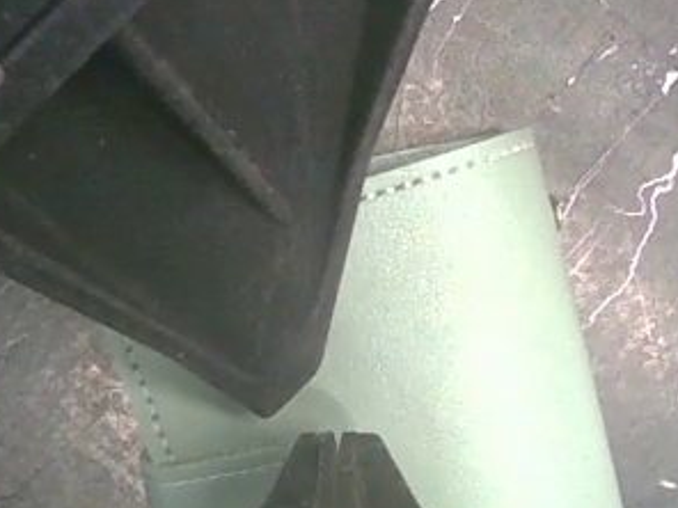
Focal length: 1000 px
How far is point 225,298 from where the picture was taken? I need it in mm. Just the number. 129
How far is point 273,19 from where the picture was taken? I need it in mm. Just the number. 110
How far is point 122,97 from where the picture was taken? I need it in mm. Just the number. 103
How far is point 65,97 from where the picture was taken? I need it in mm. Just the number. 99
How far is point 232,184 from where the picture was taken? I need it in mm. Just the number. 119
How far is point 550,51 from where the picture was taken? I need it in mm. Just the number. 182
